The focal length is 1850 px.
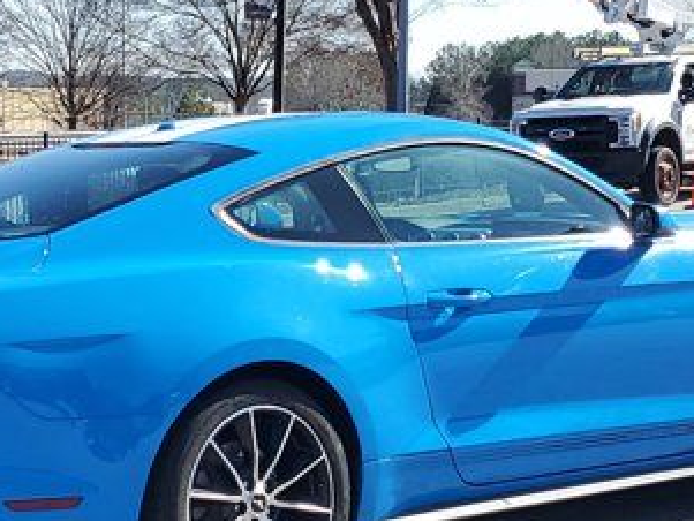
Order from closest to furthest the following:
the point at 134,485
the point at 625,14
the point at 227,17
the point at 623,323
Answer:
the point at 134,485
the point at 623,323
the point at 625,14
the point at 227,17

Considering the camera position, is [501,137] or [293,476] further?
[501,137]

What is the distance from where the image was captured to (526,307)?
18.9ft

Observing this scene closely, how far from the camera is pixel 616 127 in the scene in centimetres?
2535

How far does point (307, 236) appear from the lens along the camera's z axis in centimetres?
543

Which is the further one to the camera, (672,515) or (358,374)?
(672,515)

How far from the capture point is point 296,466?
5.18 meters

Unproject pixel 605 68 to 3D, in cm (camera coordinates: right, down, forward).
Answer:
(379, -282, 2742)

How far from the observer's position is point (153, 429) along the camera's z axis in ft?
15.8

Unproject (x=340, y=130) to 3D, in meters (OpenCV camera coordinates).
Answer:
(-0.02, -0.41, 5.83)

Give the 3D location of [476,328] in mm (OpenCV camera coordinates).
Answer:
(391, 207, 5618)

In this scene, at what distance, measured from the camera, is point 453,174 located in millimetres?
5929

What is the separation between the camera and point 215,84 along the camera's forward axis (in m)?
57.4

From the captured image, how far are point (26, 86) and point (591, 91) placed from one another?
136 ft

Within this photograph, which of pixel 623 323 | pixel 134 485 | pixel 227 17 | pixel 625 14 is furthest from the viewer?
pixel 227 17

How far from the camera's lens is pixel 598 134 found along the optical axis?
25.4 m

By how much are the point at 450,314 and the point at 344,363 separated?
1.53 ft

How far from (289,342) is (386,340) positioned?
1.29 ft

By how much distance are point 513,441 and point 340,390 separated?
0.74 m

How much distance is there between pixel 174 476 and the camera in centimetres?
488

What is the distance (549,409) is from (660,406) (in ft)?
1.68

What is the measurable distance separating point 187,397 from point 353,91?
2234 inches
